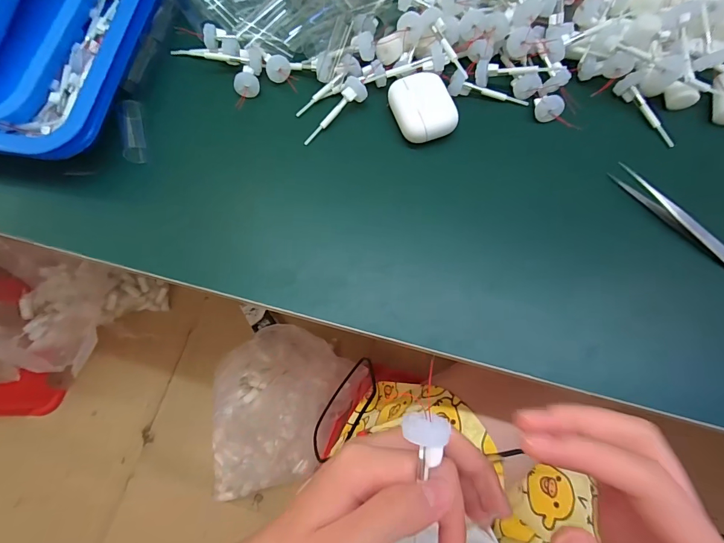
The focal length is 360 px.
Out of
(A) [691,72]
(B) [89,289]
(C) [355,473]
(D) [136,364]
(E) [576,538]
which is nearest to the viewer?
(E) [576,538]

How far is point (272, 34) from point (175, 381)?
94.1 cm

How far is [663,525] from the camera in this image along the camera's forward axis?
4.96 inches

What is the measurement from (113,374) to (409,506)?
1114 mm

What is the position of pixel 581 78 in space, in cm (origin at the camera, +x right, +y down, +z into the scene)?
(18.7, -16.4, 30.8)

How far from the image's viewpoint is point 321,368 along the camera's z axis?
716 millimetres

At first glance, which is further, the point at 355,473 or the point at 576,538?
the point at 355,473

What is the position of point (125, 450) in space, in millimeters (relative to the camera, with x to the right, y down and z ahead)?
(-609, 462, 932)

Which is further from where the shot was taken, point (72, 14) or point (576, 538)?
point (72, 14)

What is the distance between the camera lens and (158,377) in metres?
0.985

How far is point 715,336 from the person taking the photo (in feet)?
1.144

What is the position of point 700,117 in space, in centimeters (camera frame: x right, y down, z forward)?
(27.6, -12.5, 29.6)

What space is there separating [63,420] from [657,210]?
51.54 inches

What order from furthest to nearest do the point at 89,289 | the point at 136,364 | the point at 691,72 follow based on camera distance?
the point at 136,364
the point at 89,289
the point at 691,72

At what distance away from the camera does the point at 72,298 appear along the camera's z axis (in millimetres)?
854

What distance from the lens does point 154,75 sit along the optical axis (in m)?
0.330

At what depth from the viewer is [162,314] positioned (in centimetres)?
102.4

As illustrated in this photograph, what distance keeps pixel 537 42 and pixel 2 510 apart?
1407mm

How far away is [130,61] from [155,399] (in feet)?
2.994

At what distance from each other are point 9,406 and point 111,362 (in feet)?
0.730

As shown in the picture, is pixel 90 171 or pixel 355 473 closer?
pixel 355 473

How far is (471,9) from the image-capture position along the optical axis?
295 mm

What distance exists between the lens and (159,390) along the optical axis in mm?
976
